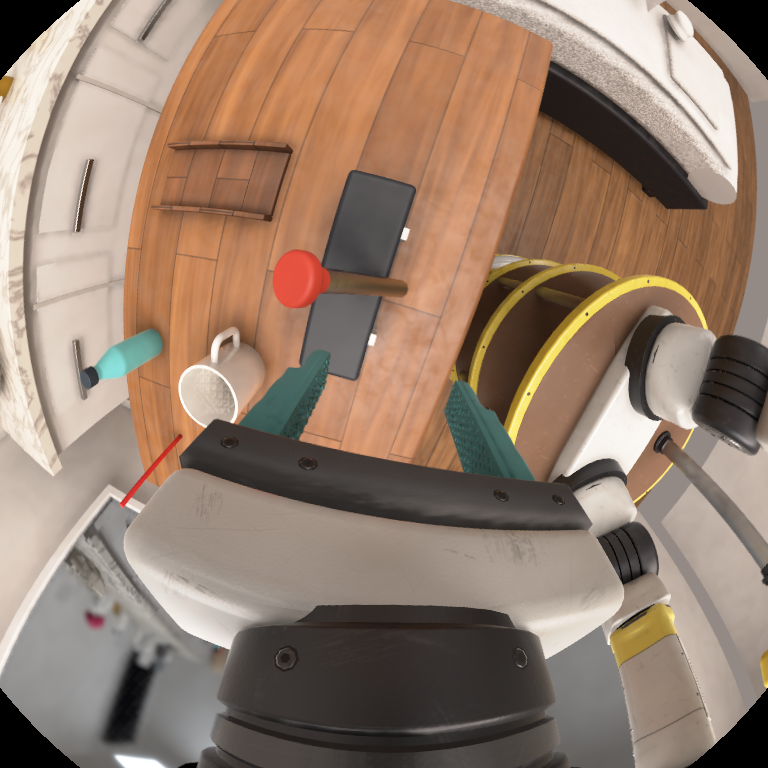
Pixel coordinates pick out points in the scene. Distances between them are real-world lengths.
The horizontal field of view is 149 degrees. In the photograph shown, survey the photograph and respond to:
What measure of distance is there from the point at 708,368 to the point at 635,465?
0.350 meters

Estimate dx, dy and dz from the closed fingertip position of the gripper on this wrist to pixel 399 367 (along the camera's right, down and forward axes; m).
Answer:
(0.021, -0.025, 0.272)

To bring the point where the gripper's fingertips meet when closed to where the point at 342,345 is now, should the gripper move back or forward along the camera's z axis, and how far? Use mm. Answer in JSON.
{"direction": "forward", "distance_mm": 123}

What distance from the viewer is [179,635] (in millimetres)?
512

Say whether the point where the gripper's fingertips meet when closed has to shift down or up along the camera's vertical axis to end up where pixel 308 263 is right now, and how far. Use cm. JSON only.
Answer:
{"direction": "up", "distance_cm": 7.4}

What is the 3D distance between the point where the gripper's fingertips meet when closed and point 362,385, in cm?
28.7

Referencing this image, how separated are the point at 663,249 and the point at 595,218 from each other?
1.907ft

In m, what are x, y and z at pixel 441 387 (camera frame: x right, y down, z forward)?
(0.093, 0.006, 0.472)

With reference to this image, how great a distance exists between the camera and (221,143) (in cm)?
27.7

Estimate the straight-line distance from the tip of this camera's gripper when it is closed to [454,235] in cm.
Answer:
29.8

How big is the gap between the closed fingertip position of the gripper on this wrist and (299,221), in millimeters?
317

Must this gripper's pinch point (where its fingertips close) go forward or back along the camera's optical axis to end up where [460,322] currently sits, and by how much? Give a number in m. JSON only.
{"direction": "forward", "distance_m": 0.241}

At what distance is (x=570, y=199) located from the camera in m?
0.981

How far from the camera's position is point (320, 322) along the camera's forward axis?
0.298 metres

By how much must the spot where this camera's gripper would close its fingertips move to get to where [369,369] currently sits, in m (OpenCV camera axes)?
(-0.026, -0.022, 0.274)

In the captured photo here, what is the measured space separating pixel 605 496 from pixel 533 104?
0.631m

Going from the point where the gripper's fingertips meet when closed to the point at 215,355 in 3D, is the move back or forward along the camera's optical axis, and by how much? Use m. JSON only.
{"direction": "forward", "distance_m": 0.158}

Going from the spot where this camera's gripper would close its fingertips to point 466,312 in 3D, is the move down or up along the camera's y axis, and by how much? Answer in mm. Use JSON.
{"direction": "up", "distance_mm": 106}

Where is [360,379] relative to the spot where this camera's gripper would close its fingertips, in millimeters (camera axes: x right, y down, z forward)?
(-41, -7, 281)

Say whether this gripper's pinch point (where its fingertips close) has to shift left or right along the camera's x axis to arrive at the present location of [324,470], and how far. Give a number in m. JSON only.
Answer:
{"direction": "left", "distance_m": 0.017}
